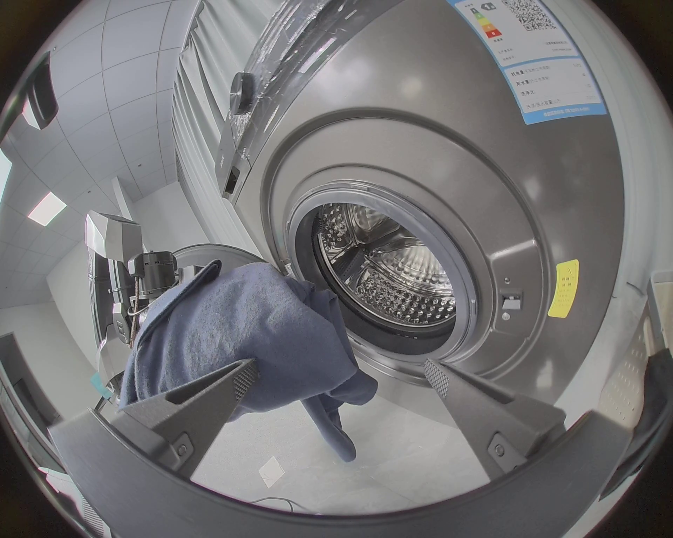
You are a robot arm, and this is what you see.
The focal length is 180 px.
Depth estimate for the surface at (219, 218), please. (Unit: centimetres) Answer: 156 centimetres
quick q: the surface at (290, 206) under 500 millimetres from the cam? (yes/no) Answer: yes
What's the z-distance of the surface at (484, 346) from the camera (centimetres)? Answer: 17 centimetres
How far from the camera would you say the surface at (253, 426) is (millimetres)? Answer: 590 millimetres
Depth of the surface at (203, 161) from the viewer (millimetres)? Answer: 1191 millimetres
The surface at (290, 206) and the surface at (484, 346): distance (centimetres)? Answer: 33 centimetres
